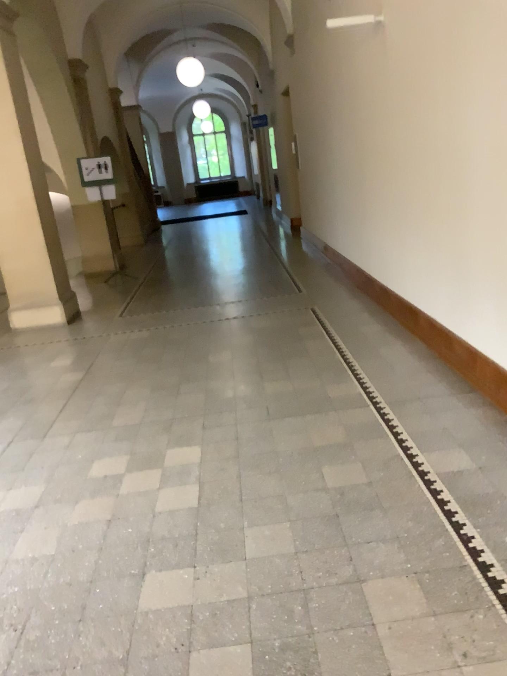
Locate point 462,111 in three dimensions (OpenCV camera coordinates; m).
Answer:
(1.17, -1.22, 3.16)

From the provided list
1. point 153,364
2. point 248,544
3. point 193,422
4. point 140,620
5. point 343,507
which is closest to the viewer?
point 140,620

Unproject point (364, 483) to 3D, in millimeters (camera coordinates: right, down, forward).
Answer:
(512, 697, 2590)

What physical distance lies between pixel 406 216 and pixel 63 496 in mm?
3121

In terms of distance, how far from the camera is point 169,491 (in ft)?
8.95

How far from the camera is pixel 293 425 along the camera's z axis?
324cm

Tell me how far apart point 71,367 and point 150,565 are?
2.84m

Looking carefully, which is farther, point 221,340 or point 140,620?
point 221,340

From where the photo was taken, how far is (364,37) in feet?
15.9

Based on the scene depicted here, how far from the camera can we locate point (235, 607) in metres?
1.96

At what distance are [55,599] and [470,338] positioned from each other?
8.51 feet

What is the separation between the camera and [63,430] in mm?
3555

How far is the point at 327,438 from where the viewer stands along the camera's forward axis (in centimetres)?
304

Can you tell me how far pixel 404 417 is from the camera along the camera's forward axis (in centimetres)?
314

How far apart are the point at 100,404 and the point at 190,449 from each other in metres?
1.06

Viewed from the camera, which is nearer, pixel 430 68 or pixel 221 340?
pixel 430 68

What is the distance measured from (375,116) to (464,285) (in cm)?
213

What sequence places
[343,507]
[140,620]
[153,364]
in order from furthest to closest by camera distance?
[153,364]
[343,507]
[140,620]

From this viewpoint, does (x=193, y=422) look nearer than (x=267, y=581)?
No

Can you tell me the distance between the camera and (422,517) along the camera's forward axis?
2.31 m

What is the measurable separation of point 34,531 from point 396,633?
1624 mm

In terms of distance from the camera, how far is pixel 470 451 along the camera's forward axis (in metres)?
2.71

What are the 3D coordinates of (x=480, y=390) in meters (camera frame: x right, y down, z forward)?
(1.31, 0.34, 3.25)
